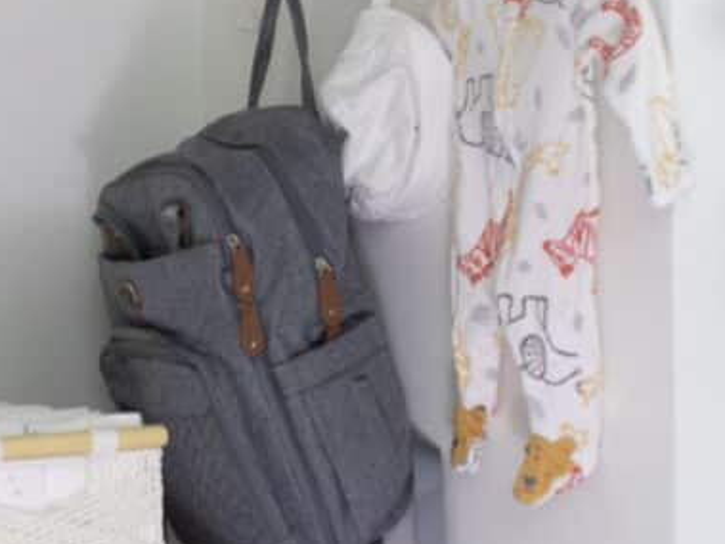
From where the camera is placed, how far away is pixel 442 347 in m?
1.92

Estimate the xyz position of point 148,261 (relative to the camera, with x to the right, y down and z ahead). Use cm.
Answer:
(-23, -1, 183)

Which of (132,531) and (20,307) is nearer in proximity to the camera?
(132,531)

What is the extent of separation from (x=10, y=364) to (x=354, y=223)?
0.50 metres

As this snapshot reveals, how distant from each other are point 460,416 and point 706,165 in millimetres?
367

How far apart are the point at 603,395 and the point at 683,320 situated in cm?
12

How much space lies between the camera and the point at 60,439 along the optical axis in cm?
165

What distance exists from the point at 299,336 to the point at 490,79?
330 millimetres

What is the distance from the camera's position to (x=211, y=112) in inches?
92.0

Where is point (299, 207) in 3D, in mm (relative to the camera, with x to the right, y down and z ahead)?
(-67, -67, 1823)

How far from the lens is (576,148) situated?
1680 millimetres

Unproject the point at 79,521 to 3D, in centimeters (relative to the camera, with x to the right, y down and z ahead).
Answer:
(-28, 25, 167)

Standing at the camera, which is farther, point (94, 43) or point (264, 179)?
point (94, 43)

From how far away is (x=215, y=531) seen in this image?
6.13 ft

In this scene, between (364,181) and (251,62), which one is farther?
(251,62)

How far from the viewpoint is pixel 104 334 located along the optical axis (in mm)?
2265

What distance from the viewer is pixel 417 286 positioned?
6.43ft

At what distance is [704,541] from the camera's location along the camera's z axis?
1.65 meters

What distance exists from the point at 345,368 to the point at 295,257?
0.13 m

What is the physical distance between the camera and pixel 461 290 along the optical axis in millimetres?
1815

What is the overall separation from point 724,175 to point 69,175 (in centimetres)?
91
